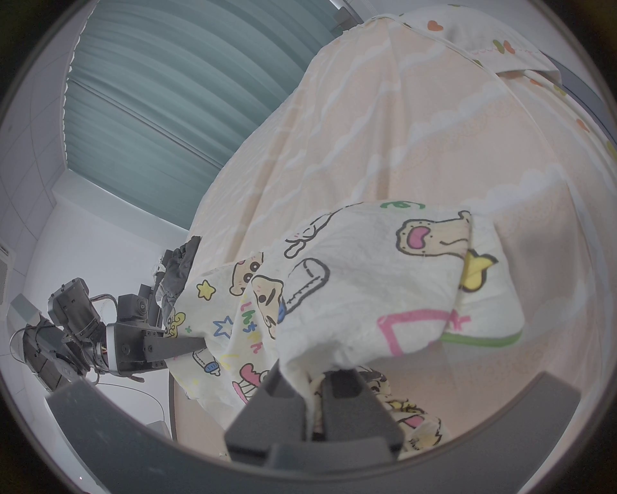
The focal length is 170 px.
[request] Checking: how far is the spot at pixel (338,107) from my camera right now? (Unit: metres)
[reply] about 0.185 m
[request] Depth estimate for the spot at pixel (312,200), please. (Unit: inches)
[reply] about 8.0 in
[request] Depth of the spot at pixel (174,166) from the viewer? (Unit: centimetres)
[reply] about 146.9 cm
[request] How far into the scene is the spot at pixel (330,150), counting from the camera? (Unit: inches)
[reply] about 7.8 in
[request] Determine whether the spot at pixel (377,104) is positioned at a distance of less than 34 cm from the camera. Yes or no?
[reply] yes
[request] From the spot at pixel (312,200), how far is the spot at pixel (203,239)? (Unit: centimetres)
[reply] about 64.0 cm
